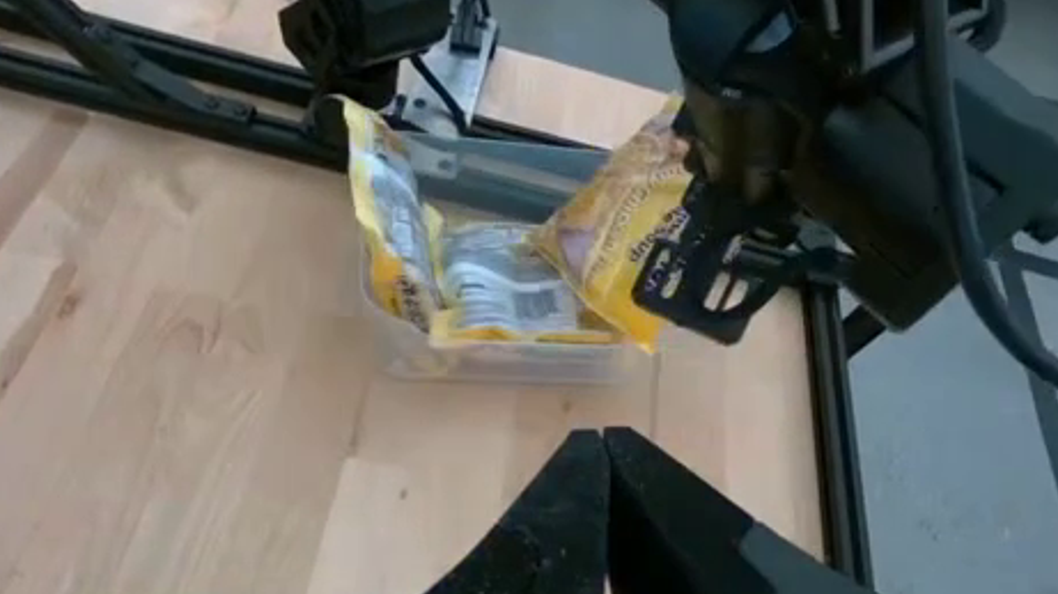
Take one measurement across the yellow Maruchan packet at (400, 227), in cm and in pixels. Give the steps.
Actual span ≈ 11.8 cm
Edges: (379, 118), (420, 330)
Span in the image = √((420 - 379)² + (330 - 118)²) = 216 px
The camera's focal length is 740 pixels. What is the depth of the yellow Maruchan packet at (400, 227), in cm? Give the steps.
Distance = focal length · actual span / span in the image = 740 · 11.8 / 216 = 40.4 cm
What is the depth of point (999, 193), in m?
0.21
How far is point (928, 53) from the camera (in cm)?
19.4
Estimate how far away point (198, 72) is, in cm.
53.8
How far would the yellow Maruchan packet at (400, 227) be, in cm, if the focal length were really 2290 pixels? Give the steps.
Distance = focal length · actual span / span in the image = 2290 · 11.8 / 216 = 125.1 cm
